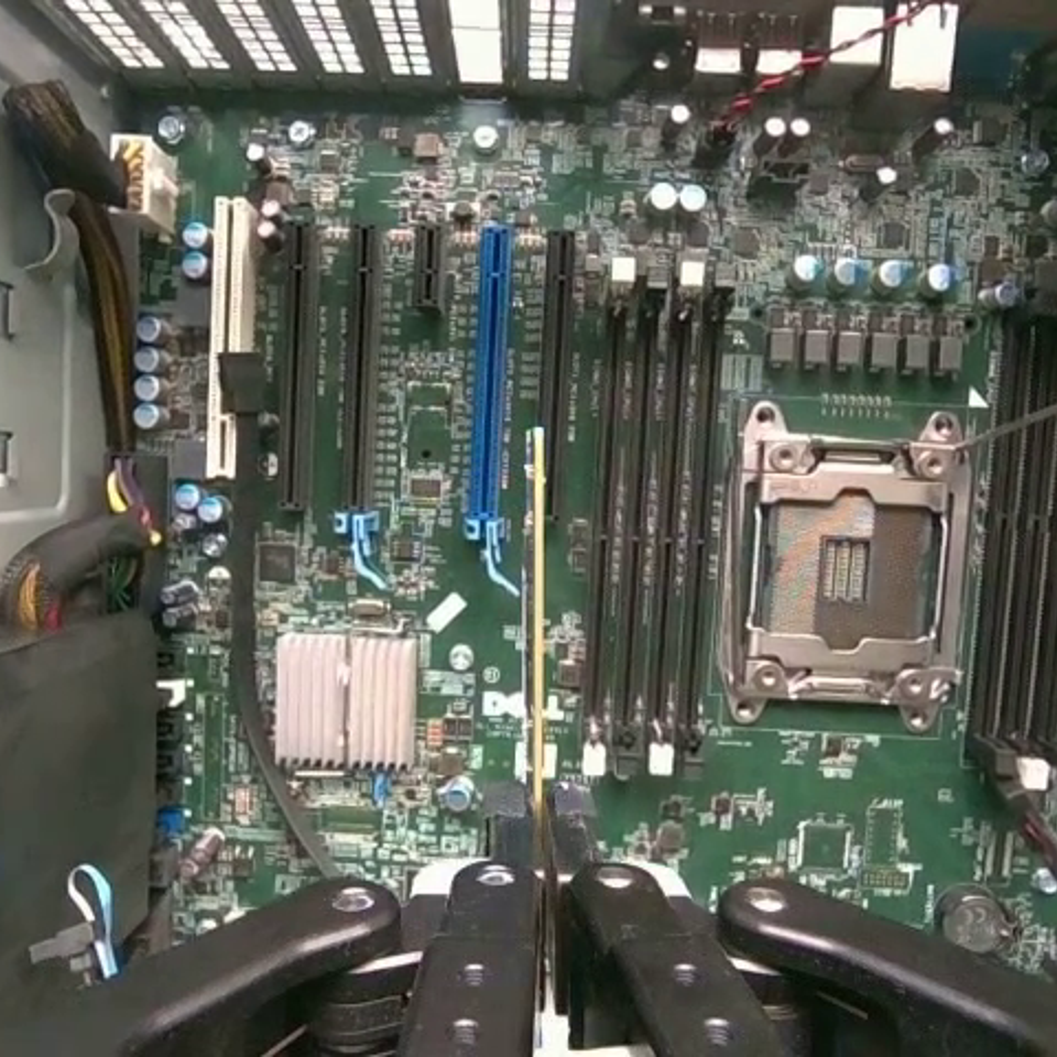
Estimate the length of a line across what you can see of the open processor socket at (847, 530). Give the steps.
Physical size ≈ 8.3 cm
Endpoints: (837, 701), (853, 439)
Size in pixels = √((853 − 837)² + (701 − 439)²) = 262 px
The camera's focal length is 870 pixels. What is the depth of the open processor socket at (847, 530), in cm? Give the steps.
Distance from the camera = focal length × physical size / size in pixels = 870 × 8.3 / 262 = 27.6 cm
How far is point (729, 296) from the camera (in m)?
0.26
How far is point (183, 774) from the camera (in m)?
0.29
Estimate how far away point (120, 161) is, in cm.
24.2
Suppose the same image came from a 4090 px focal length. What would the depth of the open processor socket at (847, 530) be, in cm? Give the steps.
Distance from the camera = focal length × physical size / size in pixels = 4090 × 8.3 / 262 = 129.6 cm
